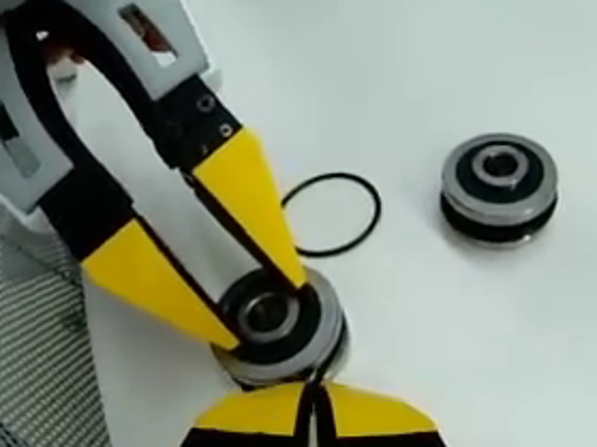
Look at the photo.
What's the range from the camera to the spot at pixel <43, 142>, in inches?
4.4 in
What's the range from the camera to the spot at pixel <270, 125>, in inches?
9.2 in
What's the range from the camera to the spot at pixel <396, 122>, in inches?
8.1 in
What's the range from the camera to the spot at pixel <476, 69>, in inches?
8.5 in
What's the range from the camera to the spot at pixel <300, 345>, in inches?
5.0 in
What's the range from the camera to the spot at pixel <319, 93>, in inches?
9.5 in
